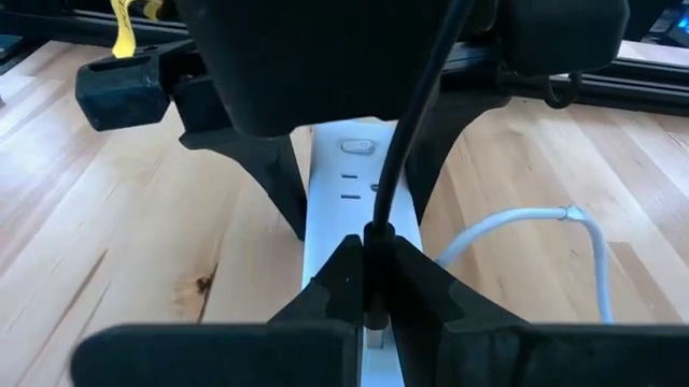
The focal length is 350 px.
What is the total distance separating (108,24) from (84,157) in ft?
0.520

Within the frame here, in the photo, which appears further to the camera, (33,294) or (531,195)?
(531,195)

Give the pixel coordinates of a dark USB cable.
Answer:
(415, 128)

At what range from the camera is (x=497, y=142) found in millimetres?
256

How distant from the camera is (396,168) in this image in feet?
0.292

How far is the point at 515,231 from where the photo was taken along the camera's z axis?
201mm

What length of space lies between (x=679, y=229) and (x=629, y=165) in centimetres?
6.1

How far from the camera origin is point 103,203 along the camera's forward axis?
0.180 m

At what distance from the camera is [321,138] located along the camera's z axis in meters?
0.176

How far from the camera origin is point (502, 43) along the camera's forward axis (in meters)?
0.107

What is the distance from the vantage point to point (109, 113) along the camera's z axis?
0.390 feet

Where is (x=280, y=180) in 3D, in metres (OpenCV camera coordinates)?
(-0.027, -0.005, 0.154)

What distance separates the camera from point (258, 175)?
0.495 ft

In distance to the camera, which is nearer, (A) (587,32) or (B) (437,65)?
(B) (437,65)

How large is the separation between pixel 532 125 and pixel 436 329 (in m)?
0.269

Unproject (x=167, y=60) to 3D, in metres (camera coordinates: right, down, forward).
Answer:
(-0.060, -0.044, 0.119)

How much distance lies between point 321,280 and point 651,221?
0.792 ft

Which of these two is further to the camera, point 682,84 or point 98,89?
point 682,84
